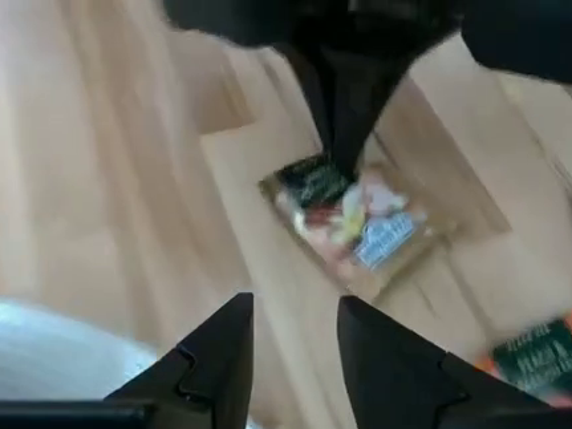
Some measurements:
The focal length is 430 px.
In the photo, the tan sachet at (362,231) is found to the right of the gripper.
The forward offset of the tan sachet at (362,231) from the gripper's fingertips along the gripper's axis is 10.0 cm.
